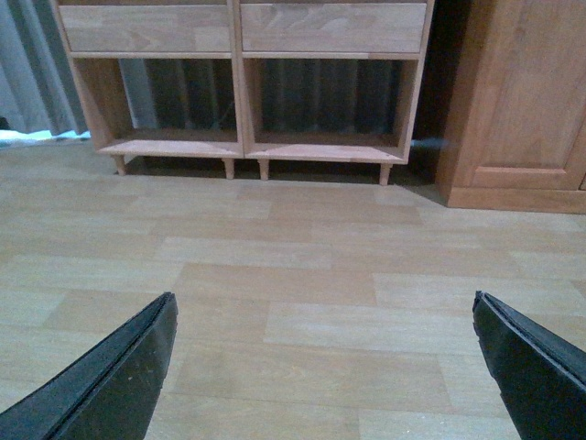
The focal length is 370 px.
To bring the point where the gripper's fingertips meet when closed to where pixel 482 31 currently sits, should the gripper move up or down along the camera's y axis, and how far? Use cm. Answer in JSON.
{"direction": "up", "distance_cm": 54.1}

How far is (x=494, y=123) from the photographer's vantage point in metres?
1.057

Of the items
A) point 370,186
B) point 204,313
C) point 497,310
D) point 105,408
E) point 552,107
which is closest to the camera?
point 105,408

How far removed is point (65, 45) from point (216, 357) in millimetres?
1105

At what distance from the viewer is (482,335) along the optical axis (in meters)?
0.097

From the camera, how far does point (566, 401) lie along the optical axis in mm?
71

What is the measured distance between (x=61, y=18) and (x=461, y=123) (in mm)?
1265

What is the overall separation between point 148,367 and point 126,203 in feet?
4.134

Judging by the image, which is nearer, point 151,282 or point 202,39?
point 151,282

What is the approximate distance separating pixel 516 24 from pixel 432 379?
89.7 centimetres

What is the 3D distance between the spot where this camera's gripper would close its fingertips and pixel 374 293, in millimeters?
801

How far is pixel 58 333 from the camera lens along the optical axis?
2.473ft

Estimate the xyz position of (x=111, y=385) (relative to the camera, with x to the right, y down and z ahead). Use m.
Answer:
(-0.036, 0.032, 0.071)

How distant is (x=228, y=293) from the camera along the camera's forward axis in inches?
33.93

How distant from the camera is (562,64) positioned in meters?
0.960

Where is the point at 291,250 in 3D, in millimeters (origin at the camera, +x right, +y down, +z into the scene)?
(-5, 72, 1005)

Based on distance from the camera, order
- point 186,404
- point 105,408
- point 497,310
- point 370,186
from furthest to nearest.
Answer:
point 370,186 → point 186,404 → point 497,310 → point 105,408

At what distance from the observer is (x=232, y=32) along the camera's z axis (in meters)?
1.075

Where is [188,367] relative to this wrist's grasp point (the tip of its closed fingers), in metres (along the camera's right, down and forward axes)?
(-0.208, 0.249, 0.591)

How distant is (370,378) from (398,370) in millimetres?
59

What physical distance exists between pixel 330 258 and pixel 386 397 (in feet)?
1.335

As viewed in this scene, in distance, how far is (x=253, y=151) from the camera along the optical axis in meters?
1.356

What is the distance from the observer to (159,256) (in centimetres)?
97.7

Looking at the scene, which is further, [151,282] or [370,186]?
[370,186]

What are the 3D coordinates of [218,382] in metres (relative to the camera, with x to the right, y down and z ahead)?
(-0.137, 0.290, 0.664)

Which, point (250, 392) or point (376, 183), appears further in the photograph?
point (376, 183)

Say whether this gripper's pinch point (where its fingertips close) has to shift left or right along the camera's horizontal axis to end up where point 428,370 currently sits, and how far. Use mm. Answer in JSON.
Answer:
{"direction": "right", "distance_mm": 248}
